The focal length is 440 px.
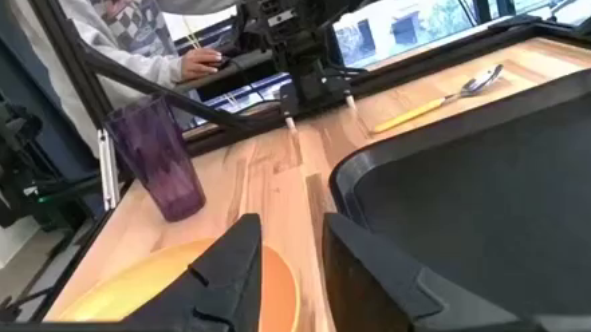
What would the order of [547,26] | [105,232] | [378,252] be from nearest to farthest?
[378,252], [105,232], [547,26]

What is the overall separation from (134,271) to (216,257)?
15.56 inches

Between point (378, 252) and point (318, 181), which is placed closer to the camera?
point (378, 252)

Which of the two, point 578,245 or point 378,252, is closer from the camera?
point 378,252

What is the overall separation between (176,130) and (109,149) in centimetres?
22.2

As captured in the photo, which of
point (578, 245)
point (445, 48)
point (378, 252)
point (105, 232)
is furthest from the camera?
point (445, 48)

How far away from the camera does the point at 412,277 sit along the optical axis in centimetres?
7.3

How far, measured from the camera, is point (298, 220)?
0.473 metres

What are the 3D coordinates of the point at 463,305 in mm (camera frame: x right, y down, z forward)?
(24, 20, 65)

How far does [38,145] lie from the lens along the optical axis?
2.707 m

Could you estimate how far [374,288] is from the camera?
73 millimetres

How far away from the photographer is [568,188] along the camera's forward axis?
14.79 inches

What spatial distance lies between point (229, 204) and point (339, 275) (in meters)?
0.483

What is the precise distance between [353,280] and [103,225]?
0.643 metres

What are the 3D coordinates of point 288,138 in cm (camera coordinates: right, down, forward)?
(-1.2, -4.4, 69.8)

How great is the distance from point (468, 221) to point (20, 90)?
3122 millimetres

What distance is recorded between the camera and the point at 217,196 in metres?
0.598

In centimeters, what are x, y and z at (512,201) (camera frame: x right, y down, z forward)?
(18.2, 3.0, 38.4)

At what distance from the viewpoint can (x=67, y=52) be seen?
69.0cm

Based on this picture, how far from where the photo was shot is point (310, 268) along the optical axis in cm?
39.5

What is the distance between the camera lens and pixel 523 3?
345.5 centimetres

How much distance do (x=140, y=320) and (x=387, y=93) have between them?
70.9 centimetres

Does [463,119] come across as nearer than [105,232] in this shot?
Yes
